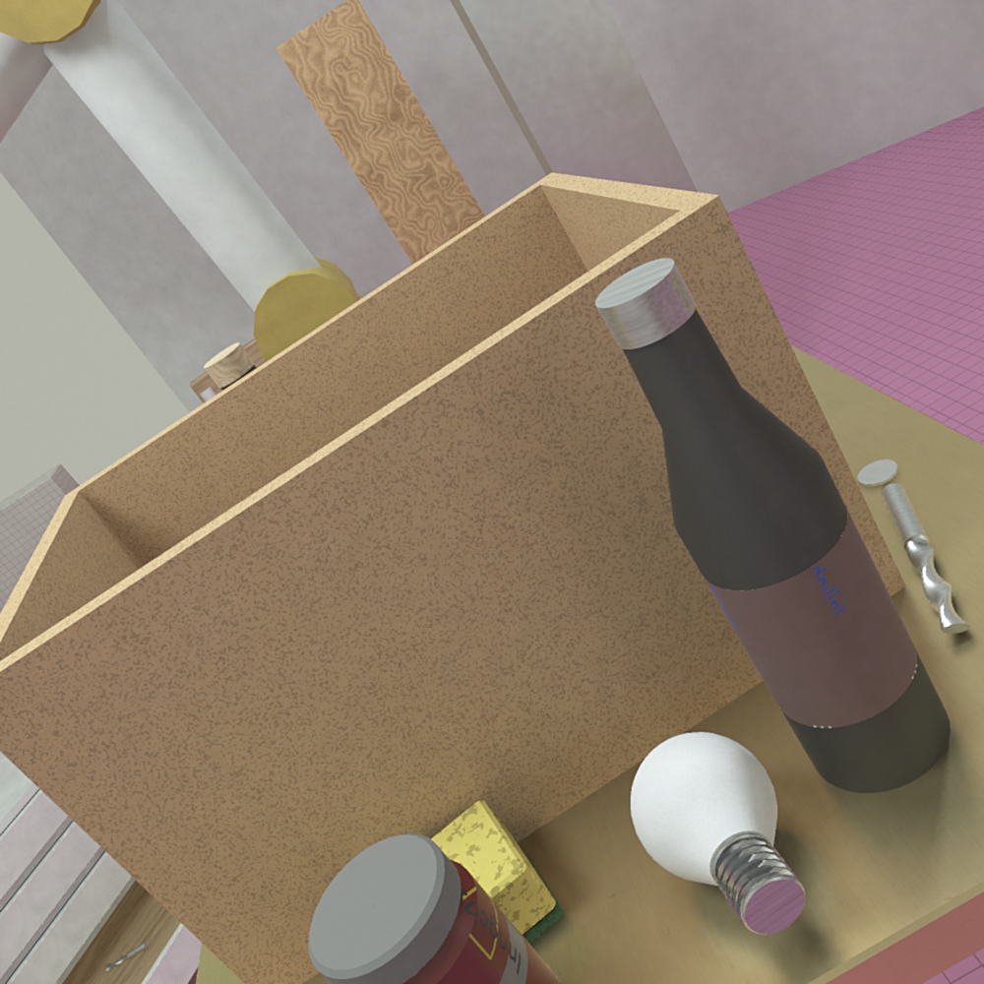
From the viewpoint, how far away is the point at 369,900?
0.356 m

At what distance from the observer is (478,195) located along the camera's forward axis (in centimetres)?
437.5

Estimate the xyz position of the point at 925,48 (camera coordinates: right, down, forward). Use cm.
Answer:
(146.6, -149.9, 339.3)

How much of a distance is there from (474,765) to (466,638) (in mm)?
68

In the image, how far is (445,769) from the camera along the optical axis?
476mm

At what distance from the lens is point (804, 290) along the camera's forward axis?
9.854 ft

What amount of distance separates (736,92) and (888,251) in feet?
3.742

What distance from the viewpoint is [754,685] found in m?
0.498

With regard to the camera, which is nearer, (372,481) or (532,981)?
(532,981)

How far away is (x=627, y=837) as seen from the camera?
0.463 metres

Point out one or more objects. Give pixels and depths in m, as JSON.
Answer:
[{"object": "coin", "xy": [878, 473], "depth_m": 0.581}, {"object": "bulb", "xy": [716, 826], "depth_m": 0.381}]

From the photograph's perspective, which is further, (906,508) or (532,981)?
(906,508)

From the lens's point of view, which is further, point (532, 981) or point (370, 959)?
point (532, 981)

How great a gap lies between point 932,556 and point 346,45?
2.303 metres

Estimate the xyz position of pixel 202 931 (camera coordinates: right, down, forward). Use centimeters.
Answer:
(-13.8, 20.9, 47.7)

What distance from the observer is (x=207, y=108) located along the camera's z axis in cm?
463.1

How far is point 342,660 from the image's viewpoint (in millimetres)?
446

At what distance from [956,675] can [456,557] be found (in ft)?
0.735
